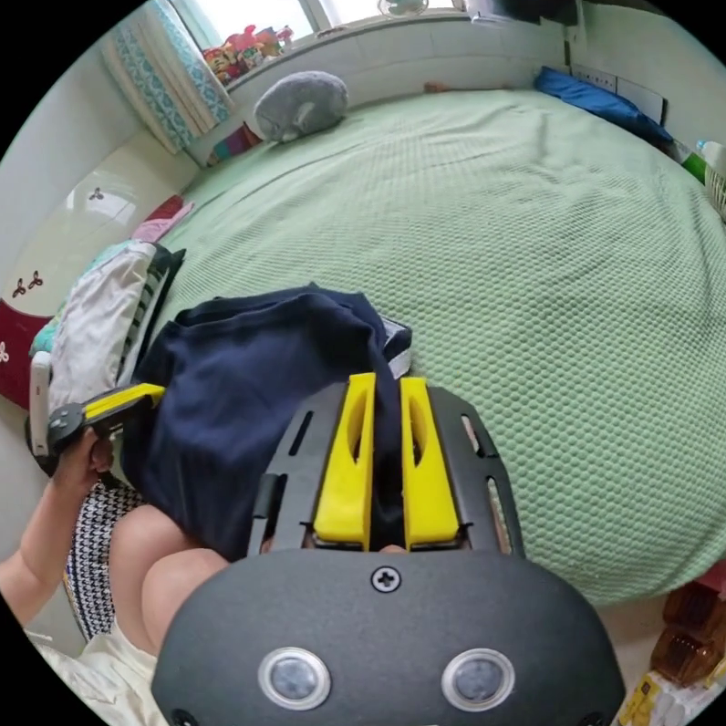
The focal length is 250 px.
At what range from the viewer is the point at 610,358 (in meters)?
0.137

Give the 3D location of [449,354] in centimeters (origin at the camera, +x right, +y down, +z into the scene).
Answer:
(6.4, -0.7, 18.3)

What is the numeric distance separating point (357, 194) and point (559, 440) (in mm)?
397

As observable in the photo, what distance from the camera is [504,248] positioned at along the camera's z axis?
0.202 m

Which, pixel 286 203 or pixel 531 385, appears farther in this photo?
pixel 286 203

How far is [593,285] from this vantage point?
163mm

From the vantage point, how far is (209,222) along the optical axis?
60.5 cm

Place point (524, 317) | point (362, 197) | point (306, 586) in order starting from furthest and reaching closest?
point (362, 197), point (524, 317), point (306, 586)

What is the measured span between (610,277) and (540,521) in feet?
0.736

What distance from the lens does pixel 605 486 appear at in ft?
0.349

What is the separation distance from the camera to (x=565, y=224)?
19.3 centimetres

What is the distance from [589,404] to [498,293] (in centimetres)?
11.4

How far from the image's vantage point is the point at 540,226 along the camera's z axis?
20.0 cm

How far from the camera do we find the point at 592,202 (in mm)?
199

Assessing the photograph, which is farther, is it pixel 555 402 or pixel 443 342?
pixel 443 342

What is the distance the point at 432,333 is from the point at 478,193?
0.670ft

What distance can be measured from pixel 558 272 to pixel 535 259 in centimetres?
2.4

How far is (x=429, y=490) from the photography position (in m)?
0.066

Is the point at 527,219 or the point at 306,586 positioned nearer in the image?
the point at 306,586

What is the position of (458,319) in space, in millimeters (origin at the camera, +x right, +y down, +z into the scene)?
(76, -36, 193)

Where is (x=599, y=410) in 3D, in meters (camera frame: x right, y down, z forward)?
(0.167, 0.030, 0.128)

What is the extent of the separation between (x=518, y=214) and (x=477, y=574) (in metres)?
0.304

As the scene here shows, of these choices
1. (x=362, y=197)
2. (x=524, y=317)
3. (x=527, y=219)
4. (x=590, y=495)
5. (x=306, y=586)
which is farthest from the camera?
(x=362, y=197)
